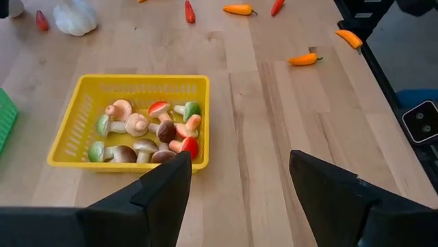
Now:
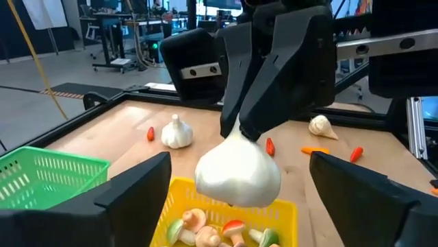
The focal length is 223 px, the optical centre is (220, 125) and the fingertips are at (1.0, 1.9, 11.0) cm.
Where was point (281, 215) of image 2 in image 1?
[197, 88]
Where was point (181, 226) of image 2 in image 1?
[107, 120]
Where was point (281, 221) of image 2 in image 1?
[198, 93]
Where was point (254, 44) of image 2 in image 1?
out of view
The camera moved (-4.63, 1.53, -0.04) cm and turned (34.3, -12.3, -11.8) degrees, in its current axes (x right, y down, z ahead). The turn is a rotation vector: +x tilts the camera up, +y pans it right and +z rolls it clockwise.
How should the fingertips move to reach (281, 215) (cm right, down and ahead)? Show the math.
In image 1: (197, 88)
Lens distortion: small
Corrected for the turn = (197, 88) rotated by (-34.3, 12.3, 11.8) degrees = (240, 229)
Disparity in x = 240 − 281 = -41 px
Pixels from centre = 240 − 220 = 20 px
Depth = (focal length × move right − pixels from centre × move ahead) ÷ disparity = (223 × (-4.63) − 20 × (-0.04)) ÷ (-41) = (-1032.49 − (-0.8)) ÷ (-41) = -1031.69 ÷ (-41) = 25.2 cm
Right of the camera = (x − centre x) × depth ÷ focal length = (281 − 220) × 25.2 ÷ 223 = 6.9 cm
Down from the camera = (y − centre y) × depth ÷ focal length = (215 − 125) × 25.2 ÷ 223 = 10.2 cm
Offset = (right, down, depth) − fingertips = (6.9, 10.2, 25.2) − (1.0, 1.9, 11.0) = (5.9, 8.3, 14.2) cm
Would the fingertips close on that exact spot? no
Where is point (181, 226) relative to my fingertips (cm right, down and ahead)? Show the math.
In image 1: (107, 120)
Lens distortion: small
Corrected for the turn = (107, 120) rotated by (-34.3, 12.3, 11.8) degrees = (140, 241)
Disparity in x = 140 − 181 = -41 px
Pixels from centre = 140 − 220 = -80 px
Depth = (focal length × move right − pixels from centre × move ahead) ÷ disparity = (223 × (-4.63) − (-80) × (-0.04)) ÷ (-41) = (-1032.49 − 3.2) ÷ (-41) = -1035.69 ÷ (-41) = 25.3 cm
Right of the camera = (x − centre x) × depth ÷ focal length = (181 − 220) × 25.3 ÷ 223 = -4.4 cm
Down from the camera = (y − centre y) × depth ÷ focal length = (226 − 125) × 25.3 ÷ 223 = 11.5 cm
Offset = (right, down, depth) − fingertips = (-4.4, 11.5, 25.3) − (1.0, 1.9, 11.0) = (-5.4, 9.6, 14.3) cm
Would the fingertips close on that exact spot? no
